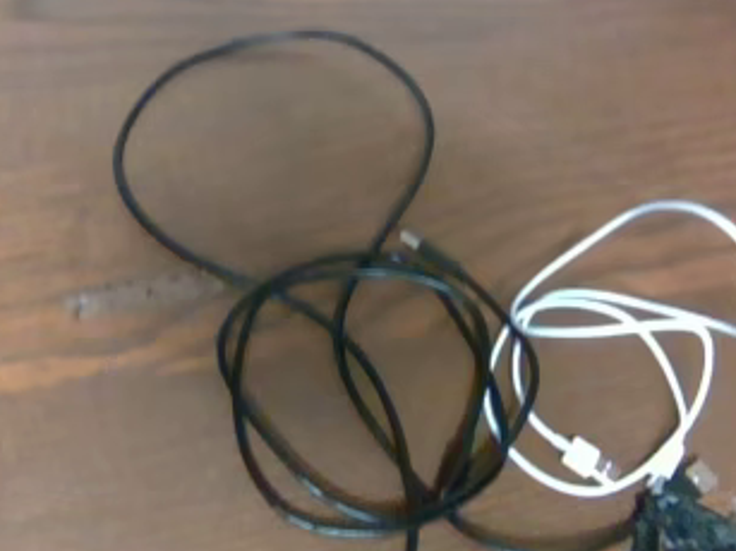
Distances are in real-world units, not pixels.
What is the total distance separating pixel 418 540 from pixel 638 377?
0.479 ft

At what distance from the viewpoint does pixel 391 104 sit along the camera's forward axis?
0.480 m

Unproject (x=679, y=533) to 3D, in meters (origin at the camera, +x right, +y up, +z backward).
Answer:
(0.034, -0.029, -0.093)

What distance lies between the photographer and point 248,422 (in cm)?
37.2

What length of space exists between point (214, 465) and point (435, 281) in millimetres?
150

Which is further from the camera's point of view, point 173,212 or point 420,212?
point 420,212

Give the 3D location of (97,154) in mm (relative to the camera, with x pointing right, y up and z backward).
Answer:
(-154, 69, -427)

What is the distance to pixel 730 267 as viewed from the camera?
46.7cm

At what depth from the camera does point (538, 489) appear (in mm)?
386

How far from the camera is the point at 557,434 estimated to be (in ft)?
1.312

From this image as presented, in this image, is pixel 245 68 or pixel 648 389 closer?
pixel 648 389

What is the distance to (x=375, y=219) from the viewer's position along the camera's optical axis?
1.444 feet

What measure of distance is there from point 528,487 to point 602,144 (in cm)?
21.6

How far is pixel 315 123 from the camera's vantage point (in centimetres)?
46.4

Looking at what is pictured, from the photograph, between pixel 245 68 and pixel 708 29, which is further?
pixel 708 29

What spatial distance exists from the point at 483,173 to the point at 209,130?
0.523ft

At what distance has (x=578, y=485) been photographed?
1.280ft

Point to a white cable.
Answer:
[638,322]
